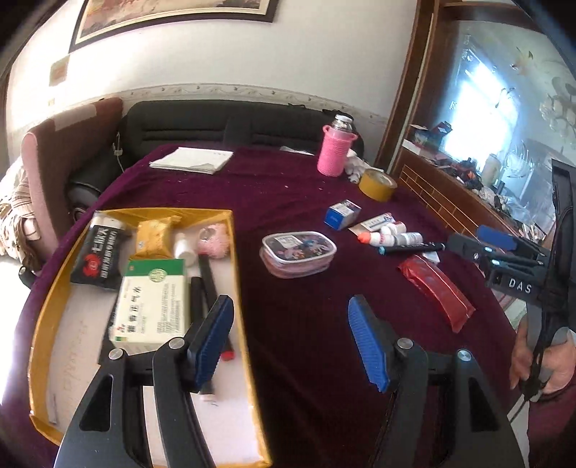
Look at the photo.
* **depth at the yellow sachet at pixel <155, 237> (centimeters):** 24.6
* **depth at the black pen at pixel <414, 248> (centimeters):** 37.5
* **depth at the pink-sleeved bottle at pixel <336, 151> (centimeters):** 57.6
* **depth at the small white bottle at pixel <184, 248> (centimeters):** 25.1
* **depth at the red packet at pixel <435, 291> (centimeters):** 28.9
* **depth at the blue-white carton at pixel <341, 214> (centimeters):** 38.9
